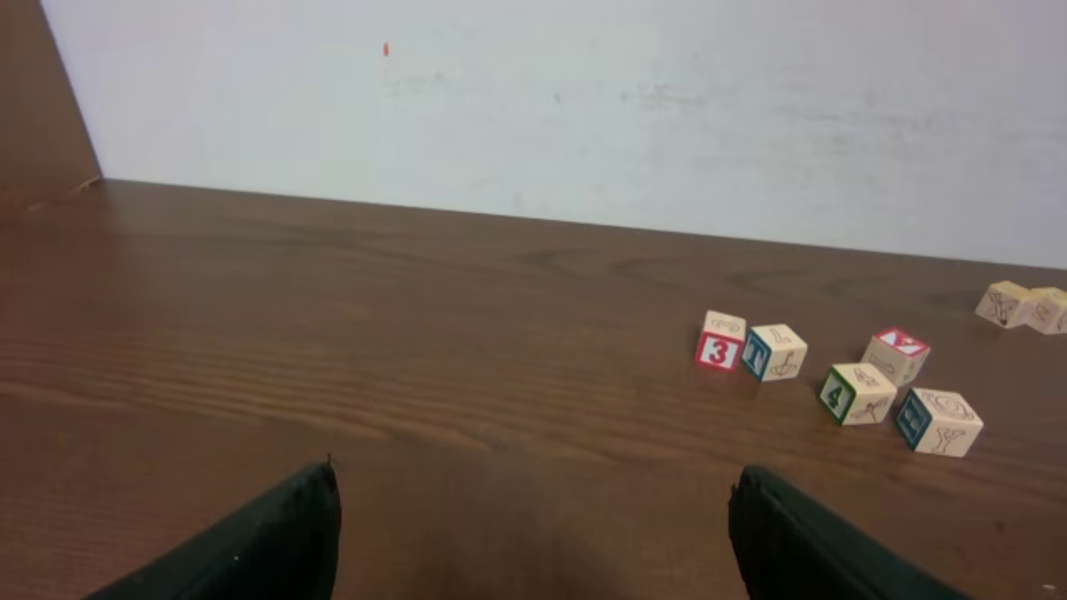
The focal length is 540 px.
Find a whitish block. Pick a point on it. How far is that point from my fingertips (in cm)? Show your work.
Where the fingertips would meet: pixel (532, 492), depth ≈ 9.5 cm
Whitish block: pixel (939, 424), depth ≈ 32.7 cm
Forward = object depth - fingertip depth = 32.7 - 9.5 = 23.2 cm
Right of the fingertips ≈ 24.6 cm
Down from the fingertips ≈ 4.1 cm
Distance = sqrt(forward^2 + right^2 + down^2) = sqrt(23.2^2 + 24.6^2 + 4.1^2) = 34.1 cm
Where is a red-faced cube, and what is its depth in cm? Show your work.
Position in the image: (721, 342)
Edges: (714, 366), (727, 315)
Apparent size = sqrt((727 - 714)^2 + (366 - 315)^2) = 53 px
Actual size ≈ 4.0 cm
Depth = focal length * actual size / apparent size = 540 * 4.0 / 53 = 40.8 cm
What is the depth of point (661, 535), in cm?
28.0
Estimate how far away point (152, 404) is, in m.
0.336
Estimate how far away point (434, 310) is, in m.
0.446
